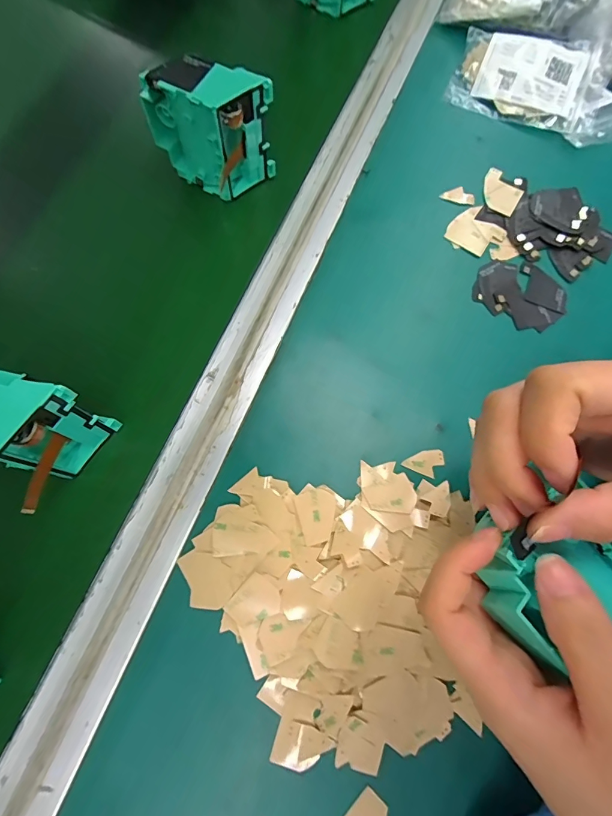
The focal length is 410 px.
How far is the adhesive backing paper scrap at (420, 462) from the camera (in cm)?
25.7
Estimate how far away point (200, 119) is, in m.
0.263
